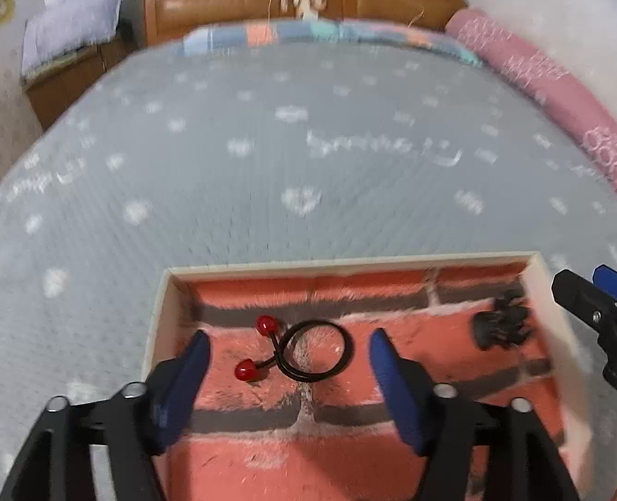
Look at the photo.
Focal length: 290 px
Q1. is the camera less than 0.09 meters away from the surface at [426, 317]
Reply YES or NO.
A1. NO

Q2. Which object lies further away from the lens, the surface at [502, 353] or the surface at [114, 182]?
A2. the surface at [114, 182]

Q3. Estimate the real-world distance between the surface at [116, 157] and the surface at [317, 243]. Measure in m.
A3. roughly 0.359 meters

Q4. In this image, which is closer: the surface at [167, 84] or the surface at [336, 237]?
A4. the surface at [336, 237]

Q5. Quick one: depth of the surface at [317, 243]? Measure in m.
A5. roughly 0.259 meters

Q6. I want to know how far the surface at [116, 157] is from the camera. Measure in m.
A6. roughly 0.364 meters

